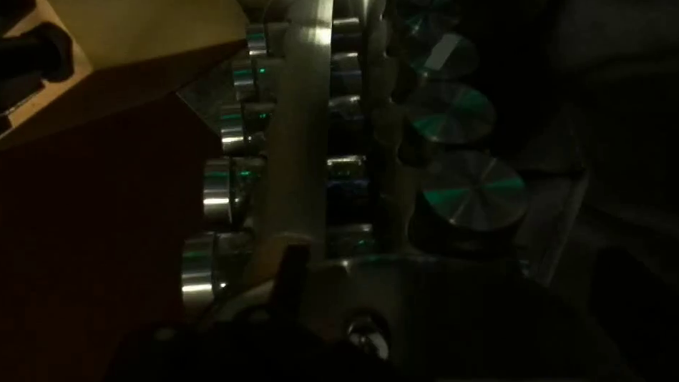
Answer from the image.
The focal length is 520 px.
- Point 297,36 and point 464,91: which is further from the camera? Answer in a sentence.
- Point 297,36 is farther.
- how far away is point 71,297 from the camera in this shot
Tell me briefly.
- About 32.0 centimetres.
- Has point 1,258 got more than 40 centimetres of space between it and the camera? True or false?
- False.
- Depth to point 38,169, please. Tell me briefly.
- Close to 34.6 centimetres.
- Give an estimate of the distance between point 38,169 and point 75,190. Tell me briefly.
- roughly 2.6 centimetres
- Distance of point 71,297 relative to point 297,36? Tell me briefly.
- ~21.8 centimetres
- So how far away from us is point 309,93 in this picture? Tell me briefly.
- Around 29.5 centimetres.
